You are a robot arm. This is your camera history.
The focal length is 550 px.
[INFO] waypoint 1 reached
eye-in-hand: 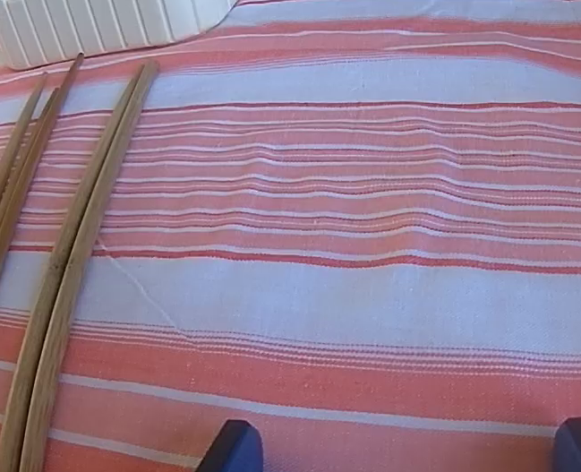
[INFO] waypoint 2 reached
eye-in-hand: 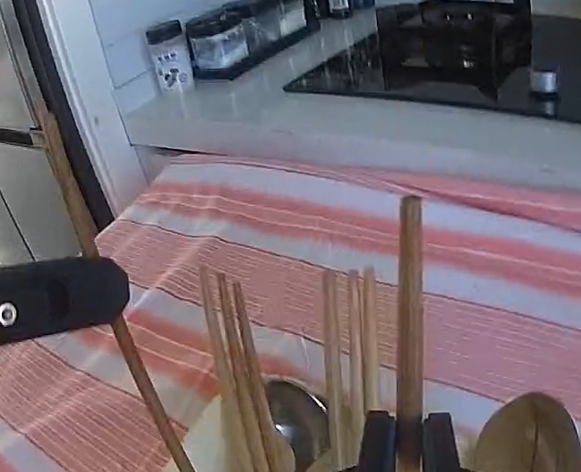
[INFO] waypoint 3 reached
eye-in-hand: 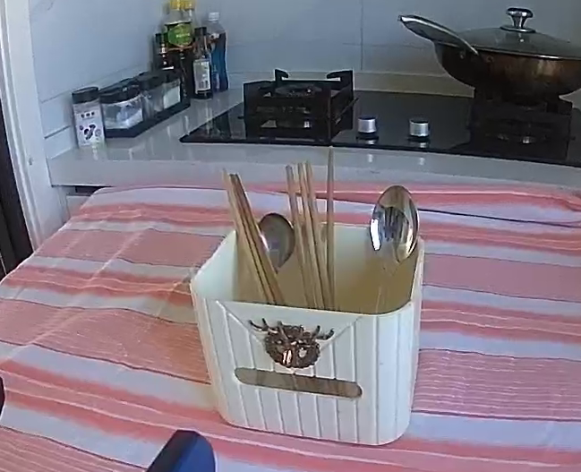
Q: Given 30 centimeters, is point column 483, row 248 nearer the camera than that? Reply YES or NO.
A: NO
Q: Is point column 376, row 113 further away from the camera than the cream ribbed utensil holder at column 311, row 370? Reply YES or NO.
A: YES
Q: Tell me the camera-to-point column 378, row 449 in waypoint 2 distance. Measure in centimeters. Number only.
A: 9.9
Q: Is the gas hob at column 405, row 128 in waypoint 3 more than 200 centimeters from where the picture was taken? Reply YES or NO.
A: NO
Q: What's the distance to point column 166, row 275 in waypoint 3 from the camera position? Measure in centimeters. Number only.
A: 66.4
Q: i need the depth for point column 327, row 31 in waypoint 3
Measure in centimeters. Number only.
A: 130.3
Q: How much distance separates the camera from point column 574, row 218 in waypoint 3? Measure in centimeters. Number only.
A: 68.7
